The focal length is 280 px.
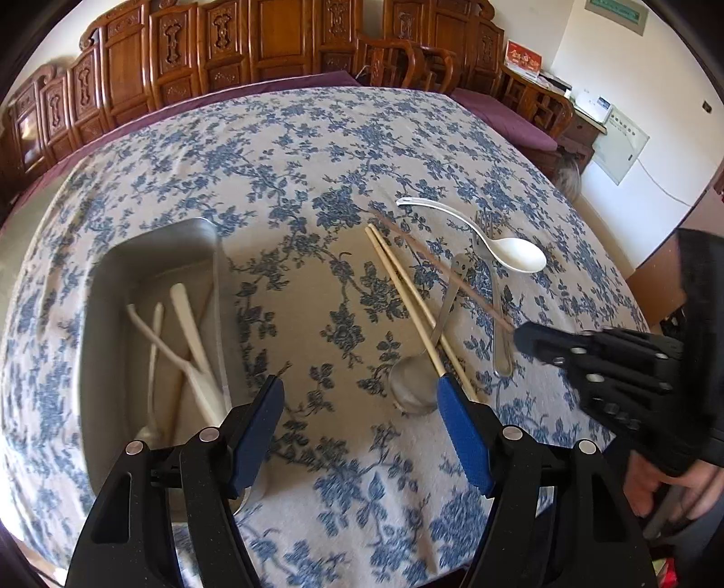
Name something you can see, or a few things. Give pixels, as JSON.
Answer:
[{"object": "tray", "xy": [104, 290]}]

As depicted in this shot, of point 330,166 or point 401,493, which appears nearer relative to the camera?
point 401,493

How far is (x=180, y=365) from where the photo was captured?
0.172 metres

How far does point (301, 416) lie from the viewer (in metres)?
0.176

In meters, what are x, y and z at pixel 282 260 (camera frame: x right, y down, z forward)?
(-0.070, -0.042, 0.237)

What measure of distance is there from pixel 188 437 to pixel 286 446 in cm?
7.3

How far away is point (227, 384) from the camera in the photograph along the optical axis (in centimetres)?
12.8

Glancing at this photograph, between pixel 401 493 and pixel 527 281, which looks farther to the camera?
pixel 527 281

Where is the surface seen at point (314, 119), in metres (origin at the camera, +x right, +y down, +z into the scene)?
(-0.081, -0.322, 0.392)

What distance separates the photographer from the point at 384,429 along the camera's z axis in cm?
17.8

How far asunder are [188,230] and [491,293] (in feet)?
0.902

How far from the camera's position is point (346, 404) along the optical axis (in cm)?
18.4

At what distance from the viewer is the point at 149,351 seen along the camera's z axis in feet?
0.585

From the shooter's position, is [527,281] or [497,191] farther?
[497,191]

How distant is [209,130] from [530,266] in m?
0.530

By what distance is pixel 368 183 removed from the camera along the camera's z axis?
0.305 m

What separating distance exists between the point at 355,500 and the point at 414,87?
90.6cm

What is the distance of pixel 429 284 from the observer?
0.795 feet
